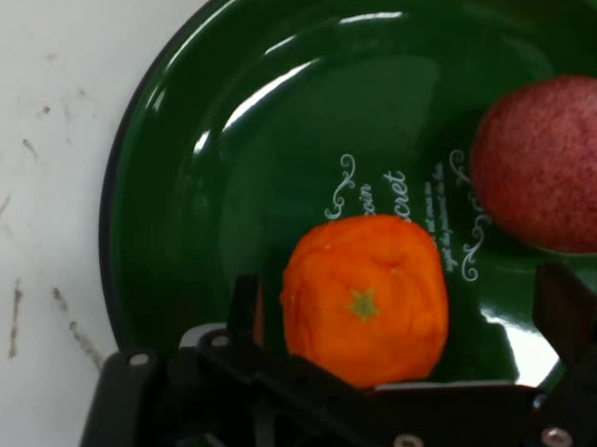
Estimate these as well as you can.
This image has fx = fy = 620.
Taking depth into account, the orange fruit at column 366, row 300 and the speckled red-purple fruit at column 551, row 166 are 6.9 cm apart.
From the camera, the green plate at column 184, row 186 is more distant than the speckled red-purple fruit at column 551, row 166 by 4.8 cm.
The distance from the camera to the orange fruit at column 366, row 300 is 17.9 cm.
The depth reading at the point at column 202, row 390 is 12.7 cm.
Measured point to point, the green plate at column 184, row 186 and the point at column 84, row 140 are 5.0 cm apart.
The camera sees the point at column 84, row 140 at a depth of 25.0 cm.
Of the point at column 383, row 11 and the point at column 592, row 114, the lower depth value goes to the point at column 592, row 114.
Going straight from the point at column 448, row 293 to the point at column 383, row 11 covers 11.2 cm.
